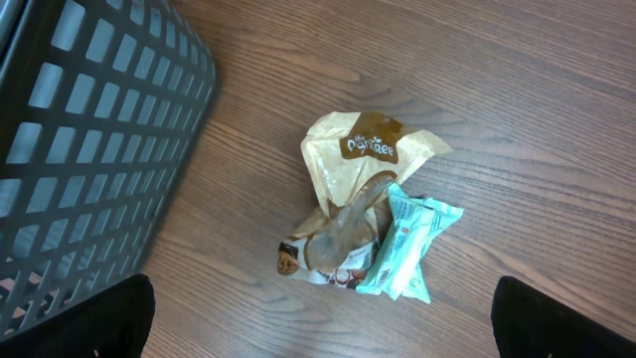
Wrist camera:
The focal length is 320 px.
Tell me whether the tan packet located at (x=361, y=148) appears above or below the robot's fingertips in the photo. Above.
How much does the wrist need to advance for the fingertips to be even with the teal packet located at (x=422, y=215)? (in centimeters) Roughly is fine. Approximately 21 centimeters.
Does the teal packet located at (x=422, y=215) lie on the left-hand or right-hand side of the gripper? Right.
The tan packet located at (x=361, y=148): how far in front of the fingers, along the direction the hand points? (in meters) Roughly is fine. Approximately 0.22 meters.
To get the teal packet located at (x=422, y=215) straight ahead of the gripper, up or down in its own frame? Down.
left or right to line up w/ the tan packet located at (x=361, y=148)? Right.
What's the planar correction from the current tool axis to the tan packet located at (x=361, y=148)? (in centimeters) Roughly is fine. Right 4 centimeters; down 4 centimeters.
